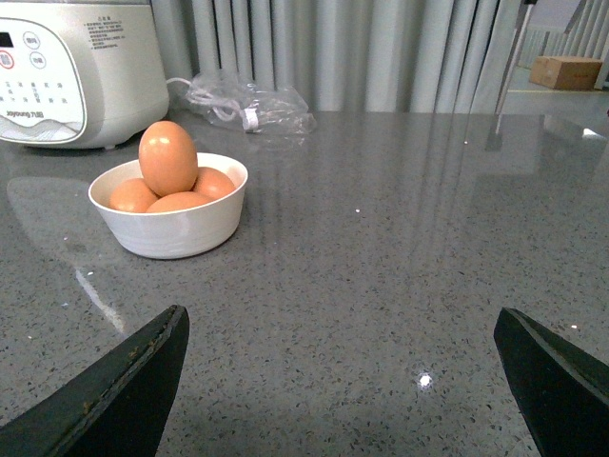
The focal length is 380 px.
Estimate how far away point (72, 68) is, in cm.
41.0
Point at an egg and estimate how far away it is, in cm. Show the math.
Position in the image: (167, 151)
Edges: (159, 121), (175, 192)
Span in the image = √((175 − 159)² + (192 − 121)²) = 73 px
Real span ≈ 5.6 cm
Depth = focal length × real span / span in the image = 380 × 5.6 / 73 = 29.2 cm
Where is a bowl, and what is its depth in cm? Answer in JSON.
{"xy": [181, 233], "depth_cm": 26.3}
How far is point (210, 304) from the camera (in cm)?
24.4
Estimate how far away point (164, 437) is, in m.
0.170
